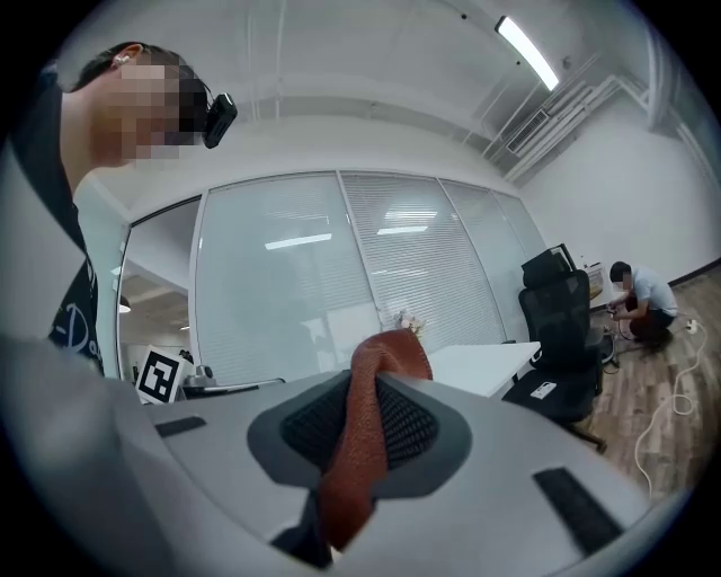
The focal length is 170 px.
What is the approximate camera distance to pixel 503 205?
1.99 metres

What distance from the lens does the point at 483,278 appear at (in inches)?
54.52

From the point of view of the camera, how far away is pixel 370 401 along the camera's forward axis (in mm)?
96

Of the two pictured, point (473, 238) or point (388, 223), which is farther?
point (473, 238)

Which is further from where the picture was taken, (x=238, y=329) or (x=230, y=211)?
(x=230, y=211)

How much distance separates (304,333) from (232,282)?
55.4cm

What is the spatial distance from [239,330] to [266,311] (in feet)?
0.64

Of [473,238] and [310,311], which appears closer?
[310,311]

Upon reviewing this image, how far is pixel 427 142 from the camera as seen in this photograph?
1.96 metres

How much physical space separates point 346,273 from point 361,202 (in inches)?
25.20

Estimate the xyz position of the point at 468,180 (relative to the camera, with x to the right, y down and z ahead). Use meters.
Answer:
(1.431, -1.446, 1.876)

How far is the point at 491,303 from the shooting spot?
1328 millimetres

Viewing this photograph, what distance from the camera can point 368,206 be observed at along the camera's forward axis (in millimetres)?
1295

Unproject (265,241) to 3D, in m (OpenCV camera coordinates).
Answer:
(-0.648, -0.299, 1.016)

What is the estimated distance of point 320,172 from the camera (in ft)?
4.24

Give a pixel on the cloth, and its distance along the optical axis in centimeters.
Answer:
(367,435), 8.5 centimeters

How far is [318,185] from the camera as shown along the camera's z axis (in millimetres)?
1251

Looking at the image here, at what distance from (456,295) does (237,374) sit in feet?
5.19
